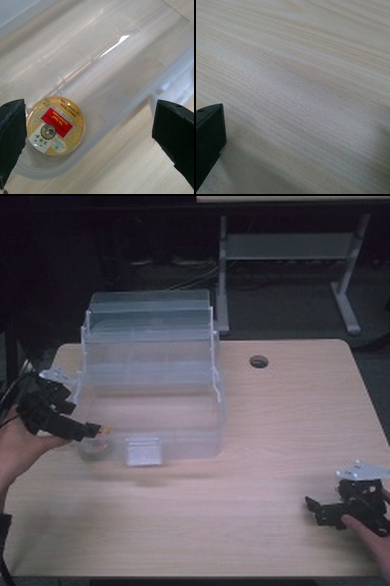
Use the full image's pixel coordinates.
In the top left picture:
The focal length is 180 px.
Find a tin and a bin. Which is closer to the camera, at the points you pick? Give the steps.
Tin: pixel (54, 125), depth: about 21.1 cm
Bin: pixel (167, 45), depth: about 27.2 cm
Depths: 21.1 < 27.2
Closer to the camera: tin
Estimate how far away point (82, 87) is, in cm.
25.3
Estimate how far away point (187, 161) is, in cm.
7.6
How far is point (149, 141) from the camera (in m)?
0.23
